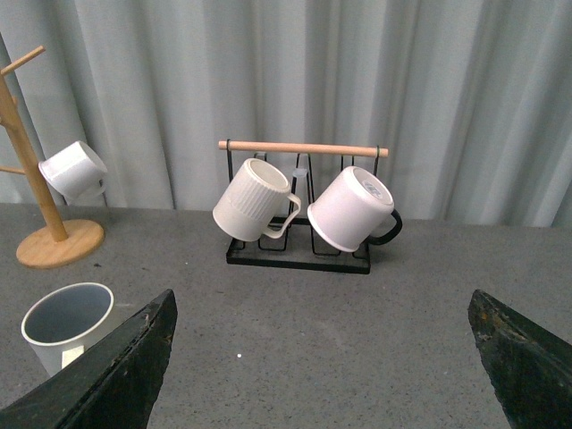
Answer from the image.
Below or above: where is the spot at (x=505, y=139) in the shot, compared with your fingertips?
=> Above
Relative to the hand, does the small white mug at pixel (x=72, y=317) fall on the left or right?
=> Left
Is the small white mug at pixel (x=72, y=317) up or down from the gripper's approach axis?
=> Down
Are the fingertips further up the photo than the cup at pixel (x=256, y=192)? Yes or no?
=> No
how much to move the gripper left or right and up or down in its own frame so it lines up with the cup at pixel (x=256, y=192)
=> Left 0.049 m, down 0.137 m
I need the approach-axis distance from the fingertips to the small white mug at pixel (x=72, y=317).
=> 0.193 m
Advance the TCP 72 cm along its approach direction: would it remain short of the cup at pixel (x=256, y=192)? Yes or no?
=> No
